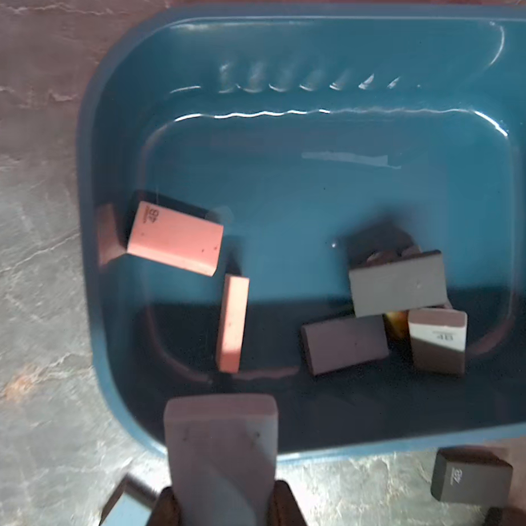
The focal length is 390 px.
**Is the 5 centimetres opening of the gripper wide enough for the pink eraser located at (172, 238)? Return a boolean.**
True

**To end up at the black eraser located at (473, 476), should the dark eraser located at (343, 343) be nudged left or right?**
right

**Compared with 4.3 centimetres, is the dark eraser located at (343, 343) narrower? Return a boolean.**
True

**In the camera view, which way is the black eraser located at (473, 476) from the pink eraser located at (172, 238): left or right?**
right

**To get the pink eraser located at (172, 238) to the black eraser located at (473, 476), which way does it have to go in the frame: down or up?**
down

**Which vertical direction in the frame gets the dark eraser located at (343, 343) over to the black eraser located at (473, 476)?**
down

